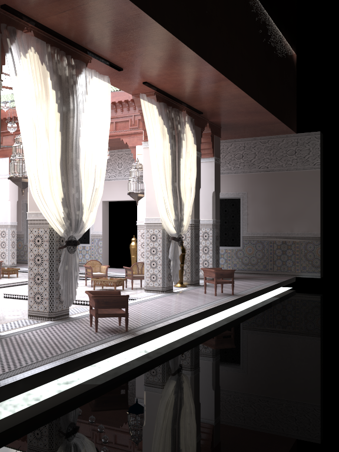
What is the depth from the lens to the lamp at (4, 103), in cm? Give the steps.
Edge pixels: (2, 72), (6, 112)
True size across the line of sight: about 37.8 cm
Size in the image = sqrt((6 - 2)^2 + (112 - 72)^2) = 40 px
Focal length: about 520 px
Depth = focal length * true size / size in the image = 520 * 37.8 / 40 = 491.4 cm
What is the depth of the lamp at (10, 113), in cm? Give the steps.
Edge pixels: (6, 94), (13, 133)
True size across the line of sight: about 31.2 cm
Size in the image = sqrt((13 - 6)^2 + (133 - 94)^2) = 40 px
Depth = focal length * true size / size in the image = 520 * 31.2 / 40 = 405.6 cm
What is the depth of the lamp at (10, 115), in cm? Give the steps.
Edge pixels: (6, 103), (13, 132)
True size across the line of sight: about 34.5 cm
Size in the image = sqrt((13 - 6)^2 + (132 - 103)^2) = 30 px
Depth = focal length * true size / size in the image = 520 * 34.5 / 30 = 598.0 cm
